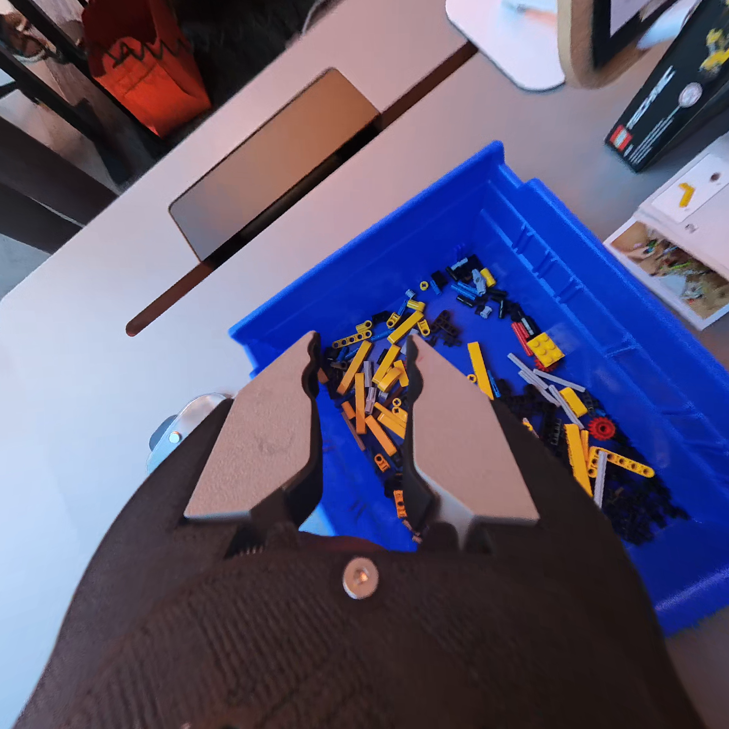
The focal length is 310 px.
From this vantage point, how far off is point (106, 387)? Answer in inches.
13.7
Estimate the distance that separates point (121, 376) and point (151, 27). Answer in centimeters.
182.4
